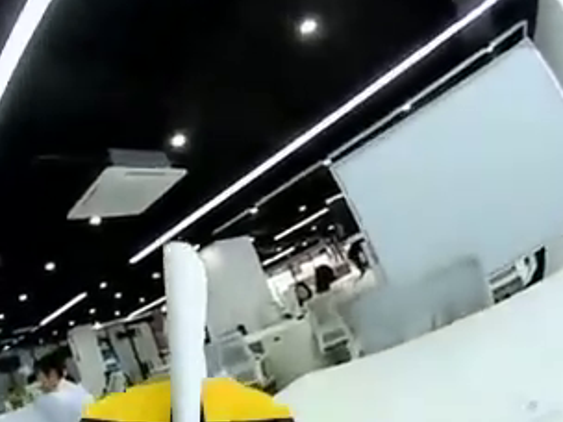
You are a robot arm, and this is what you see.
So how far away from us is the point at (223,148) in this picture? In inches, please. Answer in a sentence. The distance between the lens and the point at (223,148) is 165 inches.
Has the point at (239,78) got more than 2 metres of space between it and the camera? Yep.
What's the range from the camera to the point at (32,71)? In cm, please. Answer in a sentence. Along the camera's viewing axis, the point at (32,71) is 210 centimetres out.
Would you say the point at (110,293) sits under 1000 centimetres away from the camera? Yep.
